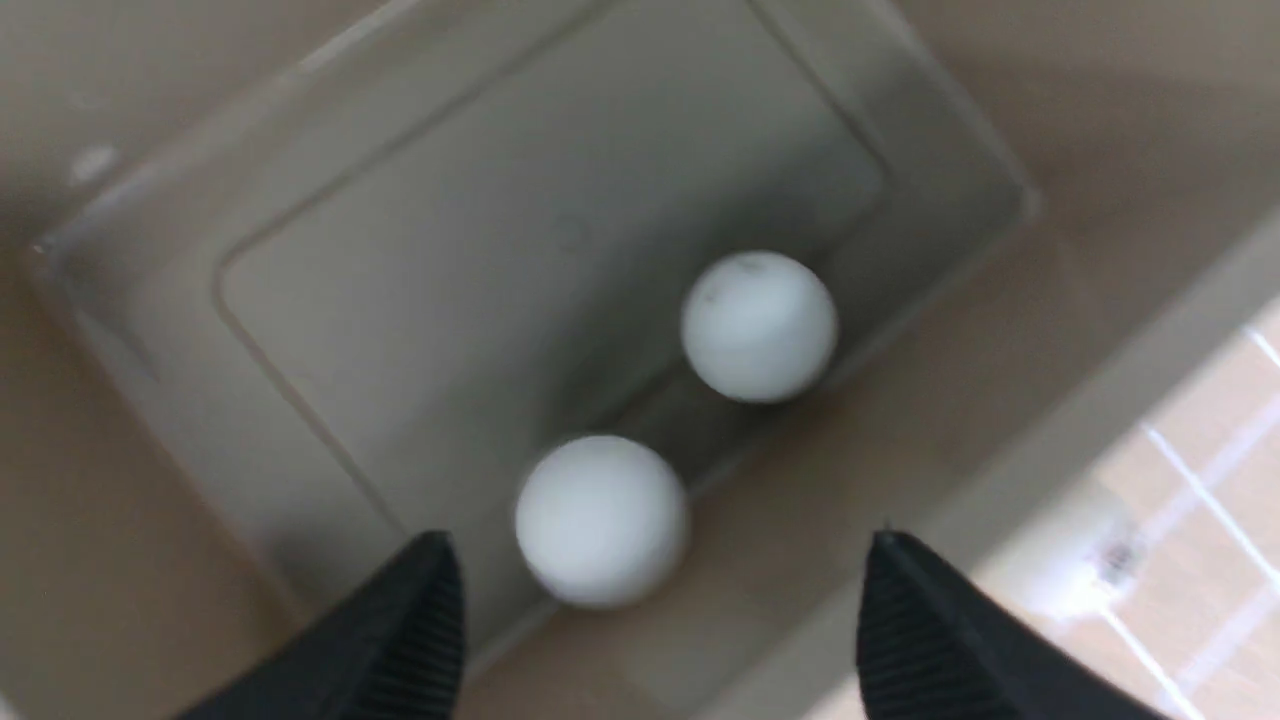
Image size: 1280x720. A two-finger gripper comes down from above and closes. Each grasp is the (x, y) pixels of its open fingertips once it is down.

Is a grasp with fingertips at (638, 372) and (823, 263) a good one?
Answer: Yes

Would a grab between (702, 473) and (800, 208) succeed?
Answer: No

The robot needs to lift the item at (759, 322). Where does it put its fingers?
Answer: [[643, 391], [841, 285]]

